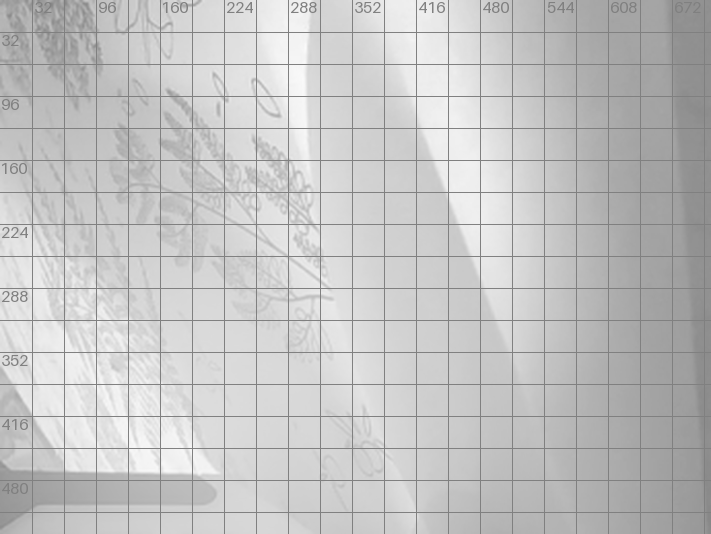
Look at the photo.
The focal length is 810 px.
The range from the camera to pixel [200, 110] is 4.9in.
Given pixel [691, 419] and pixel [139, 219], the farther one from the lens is pixel [139, 219].
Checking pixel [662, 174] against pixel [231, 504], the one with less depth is pixel [662, 174].
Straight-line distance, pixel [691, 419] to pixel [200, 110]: 3.5in.
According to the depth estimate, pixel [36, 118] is 8.8in from the camera.
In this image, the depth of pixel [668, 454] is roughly 2.3in.
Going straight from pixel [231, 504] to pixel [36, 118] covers 5.5in.
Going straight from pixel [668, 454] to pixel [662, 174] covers 0.9in.
